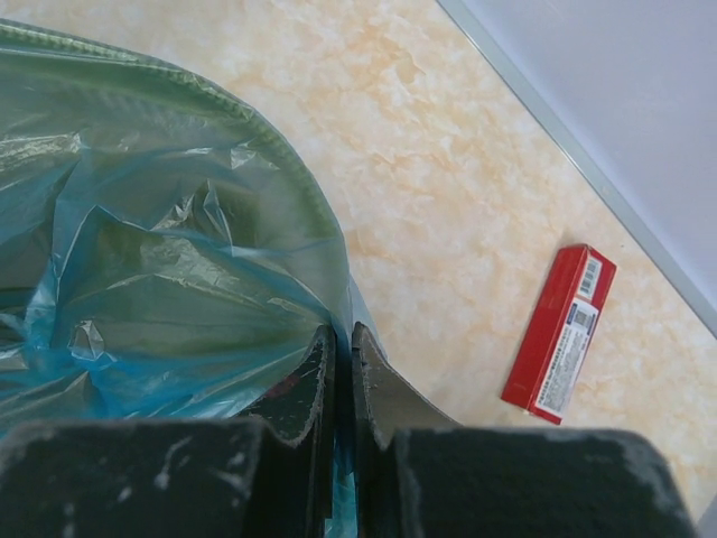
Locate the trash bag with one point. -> (x=169, y=304)
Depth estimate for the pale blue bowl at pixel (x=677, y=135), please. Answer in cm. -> I can't tell, because I don't see any pale blue bowl.
